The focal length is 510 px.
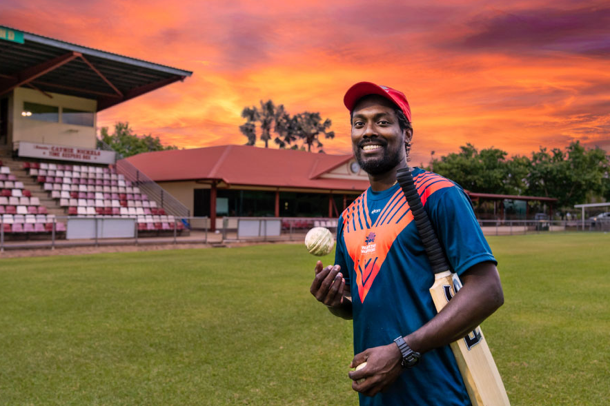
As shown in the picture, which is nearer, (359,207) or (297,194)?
(359,207)

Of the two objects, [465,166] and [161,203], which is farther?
[465,166]

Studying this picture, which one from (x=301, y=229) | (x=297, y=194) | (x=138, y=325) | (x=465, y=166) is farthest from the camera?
(x=465, y=166)

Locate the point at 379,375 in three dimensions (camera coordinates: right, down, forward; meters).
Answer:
(0.27, 0.62, 1.82)

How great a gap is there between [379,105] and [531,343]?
564cm

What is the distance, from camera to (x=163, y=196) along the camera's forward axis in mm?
30712

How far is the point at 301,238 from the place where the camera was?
29093 mm

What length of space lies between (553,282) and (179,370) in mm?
9727

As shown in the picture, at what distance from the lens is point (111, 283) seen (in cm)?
1209

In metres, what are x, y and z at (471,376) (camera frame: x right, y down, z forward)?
(0.64, 0.67, 1.94)

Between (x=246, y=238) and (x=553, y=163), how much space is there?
1891 inches

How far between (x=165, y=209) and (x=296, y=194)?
11.1 m

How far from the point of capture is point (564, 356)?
604cm

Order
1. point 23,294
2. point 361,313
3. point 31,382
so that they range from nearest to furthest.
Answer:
point 361,313, point 31,382, point 23,294

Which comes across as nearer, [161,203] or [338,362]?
[338,362]

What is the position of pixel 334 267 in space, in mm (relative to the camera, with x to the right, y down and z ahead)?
(125, 270, 2152)

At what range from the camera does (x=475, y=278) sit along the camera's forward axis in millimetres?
1843

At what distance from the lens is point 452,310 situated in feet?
5.96

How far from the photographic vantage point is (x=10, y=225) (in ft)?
72.3

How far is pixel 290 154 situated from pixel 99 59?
695 inches

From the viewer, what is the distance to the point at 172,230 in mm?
27194

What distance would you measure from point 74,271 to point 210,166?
21543 millimetres

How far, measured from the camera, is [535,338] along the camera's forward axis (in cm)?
682
